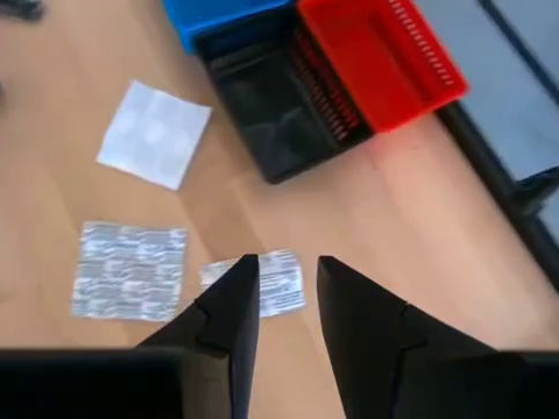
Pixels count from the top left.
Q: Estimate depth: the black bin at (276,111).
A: 386 millimetres
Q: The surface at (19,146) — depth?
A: 331 millimetres
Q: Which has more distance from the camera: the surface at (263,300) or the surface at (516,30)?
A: the surface at (516,30)
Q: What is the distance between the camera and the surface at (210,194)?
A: 354 millimetres
